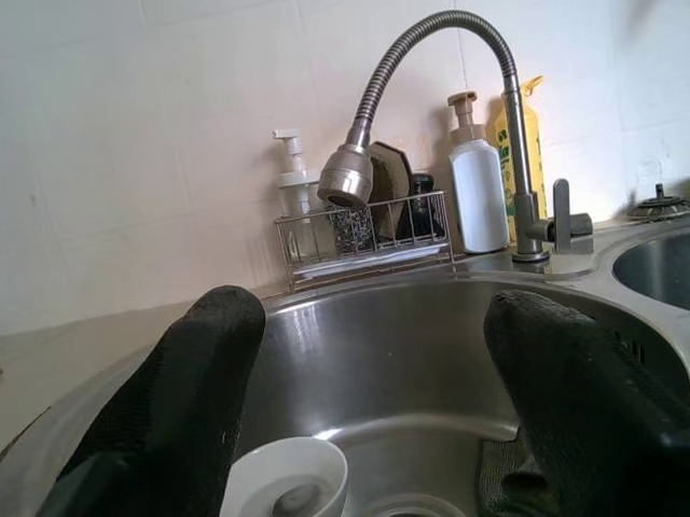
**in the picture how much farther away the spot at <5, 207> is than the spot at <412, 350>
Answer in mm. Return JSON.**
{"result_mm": 78}

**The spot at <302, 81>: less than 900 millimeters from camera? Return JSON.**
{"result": true}

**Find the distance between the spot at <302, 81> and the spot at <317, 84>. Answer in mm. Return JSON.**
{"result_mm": 19}

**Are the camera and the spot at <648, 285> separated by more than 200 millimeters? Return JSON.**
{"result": true}

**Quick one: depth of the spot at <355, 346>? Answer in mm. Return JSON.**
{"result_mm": 482}

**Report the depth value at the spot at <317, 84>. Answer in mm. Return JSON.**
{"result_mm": 541}

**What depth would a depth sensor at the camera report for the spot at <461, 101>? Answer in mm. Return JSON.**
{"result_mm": 506}

